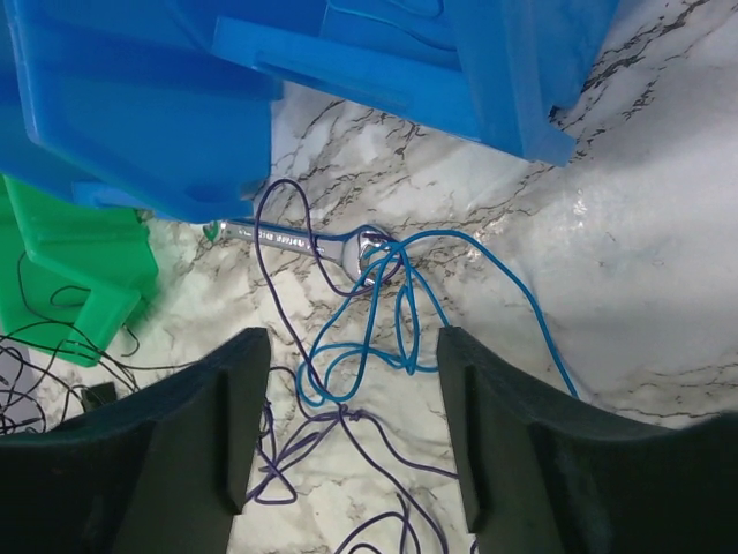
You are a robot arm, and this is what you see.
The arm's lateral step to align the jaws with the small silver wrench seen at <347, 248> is 5 millimetres to the left.
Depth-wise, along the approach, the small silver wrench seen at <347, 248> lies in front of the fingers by 68 millimetres.
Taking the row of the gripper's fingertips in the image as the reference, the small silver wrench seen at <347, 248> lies above it.
